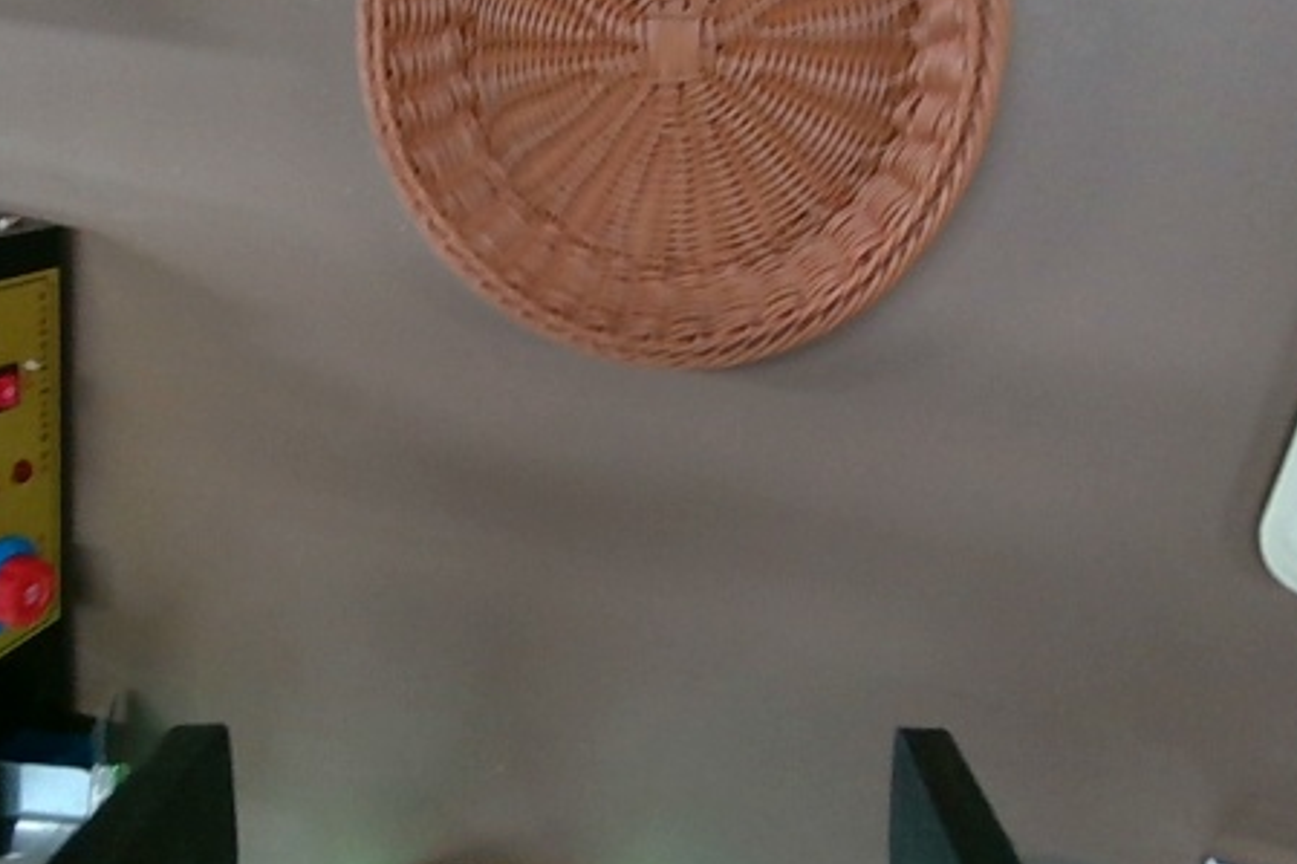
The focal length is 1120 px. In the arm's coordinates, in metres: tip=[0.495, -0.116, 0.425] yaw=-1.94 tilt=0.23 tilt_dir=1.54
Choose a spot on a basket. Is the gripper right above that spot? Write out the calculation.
Basket: pixel (683, 1)
Spot straight below the gripper: (802, 305)
Error right in the picture ≈ -0.061 m
Error up in the picture ≈ 0.138 m
Picture right, in the arm's axes = (cos(yaw), sin(yaw)) = (cos(-1.94), sin(-1.94)) = (-0.361, -0.933)
Picture up, in the arm's axes = (-sin(yaw), cos(yaw)) = (0.933, -0.361)
Move = error right · picture right + error up · picture up = -0.061 · (-0.361, -0.933) + 0.138 · (0.933, -0.361) = (0.151, 0.007) m
New position = tip + move = (0.495, -0.116) + (0.151, 0.007) = (0.646, -0.109) m
Length of the move = √(0.151² + 0.007²) = 0.151 m
Lined up (within 0.02 m)? 0.151 ≥ 0.02, so no
